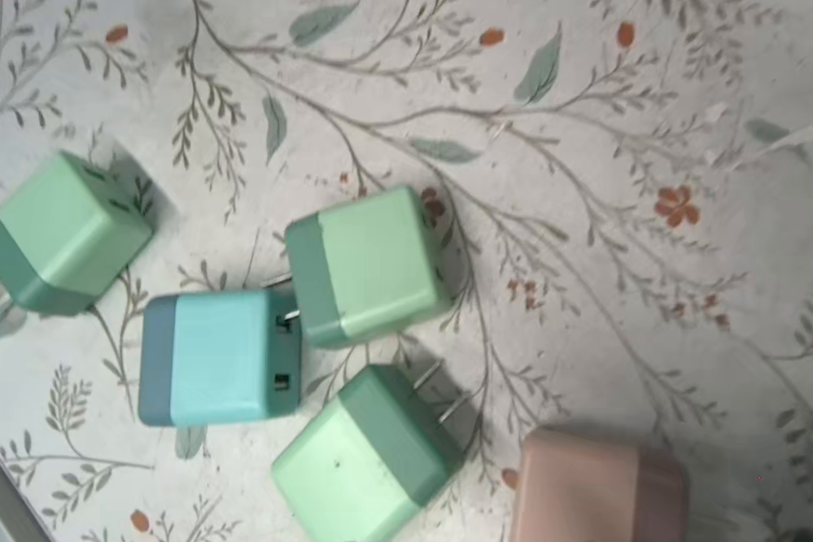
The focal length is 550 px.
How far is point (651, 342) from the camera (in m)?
0.18
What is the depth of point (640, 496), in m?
0.15
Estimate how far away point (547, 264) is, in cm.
18.9
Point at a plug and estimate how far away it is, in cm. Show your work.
Location: (366, 265)
Edge pixels: (294, 289), (436, 248)
Apparent span = √((436 - 294)² + (289 - 248)²) = 148 px
Actual span ≈ 4.8 cm
Distance from the camera = focal length × actual span / apparent span = 550 × 4.8 / 148 = 17.8 cm
